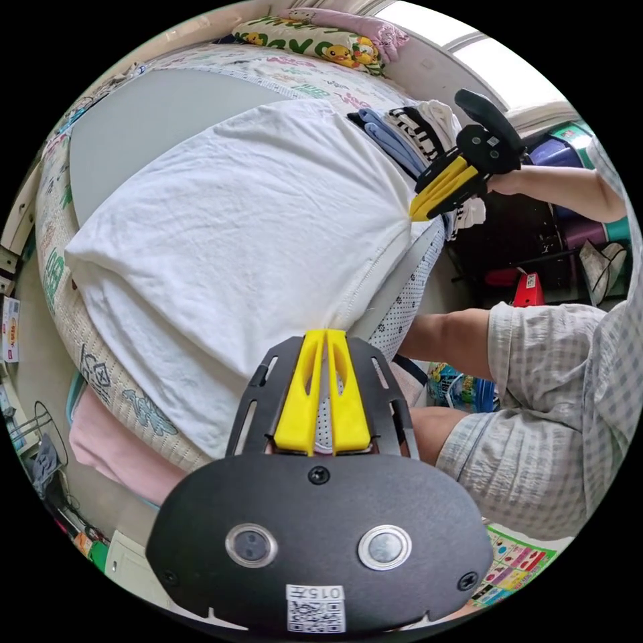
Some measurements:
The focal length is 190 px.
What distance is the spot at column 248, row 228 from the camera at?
0.202 meters
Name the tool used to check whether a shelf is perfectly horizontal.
A spirit level
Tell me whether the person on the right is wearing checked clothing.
Yes, the person's clothes have a grey and white checked pattern.
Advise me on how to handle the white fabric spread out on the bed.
Grip it gently by an edge or corner and lift slowly so that it doesn't bunch up or snag.
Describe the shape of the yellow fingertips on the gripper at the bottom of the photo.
They are long wedges that taper towards the tip and have open slots in them.
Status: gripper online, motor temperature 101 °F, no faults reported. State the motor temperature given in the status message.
101 °F
